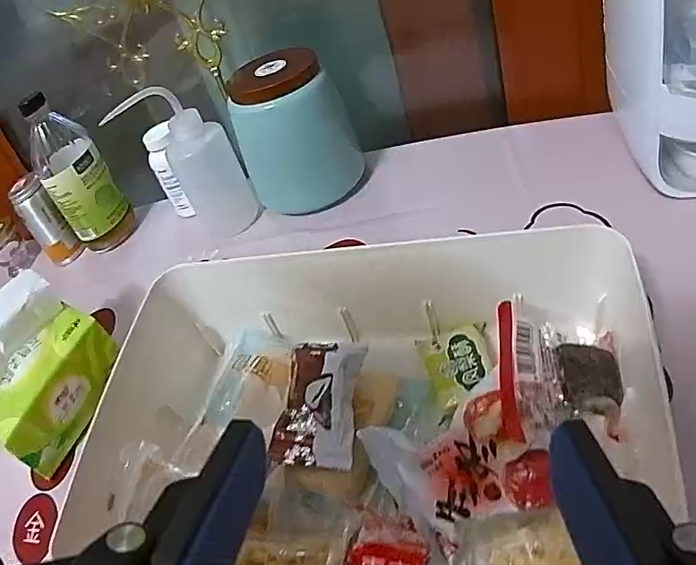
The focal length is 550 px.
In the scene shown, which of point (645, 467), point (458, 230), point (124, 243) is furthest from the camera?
point (124, 243)

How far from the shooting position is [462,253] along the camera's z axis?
0.326 meters

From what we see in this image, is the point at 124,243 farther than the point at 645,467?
Yes

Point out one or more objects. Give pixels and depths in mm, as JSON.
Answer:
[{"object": "green packet", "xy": [458, 363], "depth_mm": 344}, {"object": "white bin", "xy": [657, 375], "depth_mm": 222}, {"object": "brown chocolate wafer", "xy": [314, 402], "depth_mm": 320}]

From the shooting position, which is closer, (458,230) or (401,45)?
(458,230)

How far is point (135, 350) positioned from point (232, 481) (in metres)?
0.276

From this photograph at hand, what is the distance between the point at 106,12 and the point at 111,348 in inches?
14.36

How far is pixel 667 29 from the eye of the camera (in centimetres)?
30.0

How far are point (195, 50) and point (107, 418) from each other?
39.7 cm

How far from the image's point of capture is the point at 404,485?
270 millimetres

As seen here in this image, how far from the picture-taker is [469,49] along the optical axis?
53.1 centimetres

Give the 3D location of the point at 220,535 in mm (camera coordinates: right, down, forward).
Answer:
(-24, 45, 89)

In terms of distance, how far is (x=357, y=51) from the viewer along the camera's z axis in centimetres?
54.9

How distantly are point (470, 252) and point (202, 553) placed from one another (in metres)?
0.270

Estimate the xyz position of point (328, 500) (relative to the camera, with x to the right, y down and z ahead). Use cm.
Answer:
(-1.3, 12.6, 30.0)

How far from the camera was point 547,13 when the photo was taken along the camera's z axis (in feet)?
1.555

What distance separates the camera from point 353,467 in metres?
0.304

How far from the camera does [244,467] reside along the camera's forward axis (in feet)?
0.348
